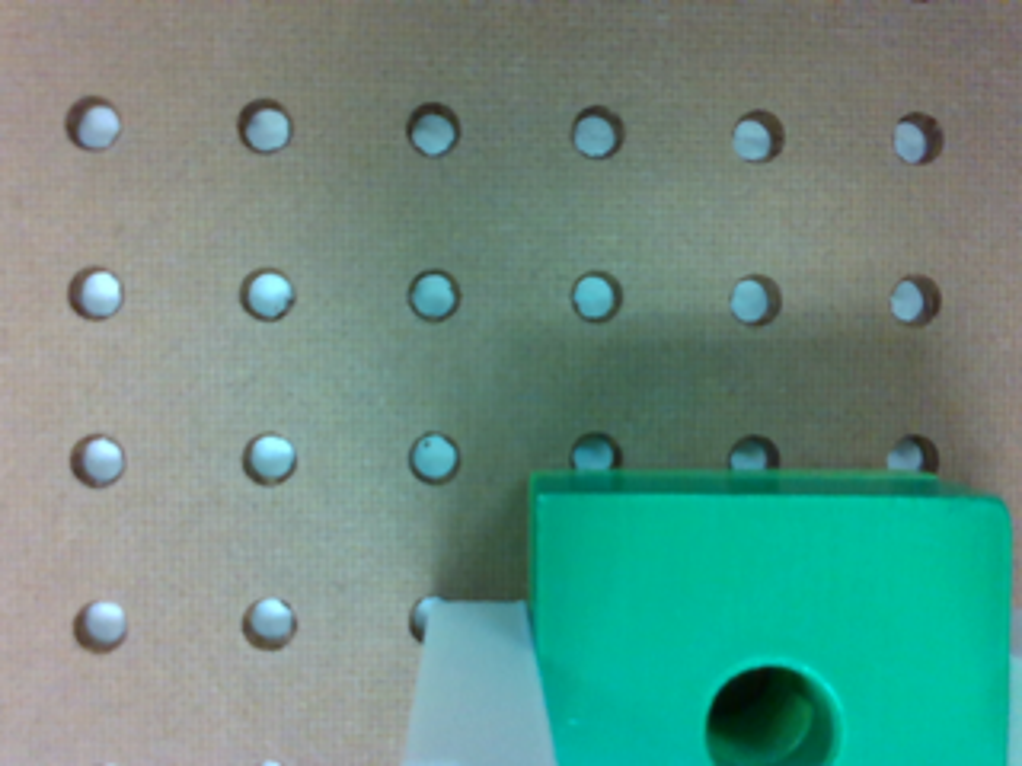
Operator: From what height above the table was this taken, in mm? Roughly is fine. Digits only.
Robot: 151
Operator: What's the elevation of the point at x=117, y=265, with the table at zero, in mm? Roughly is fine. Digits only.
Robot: 0
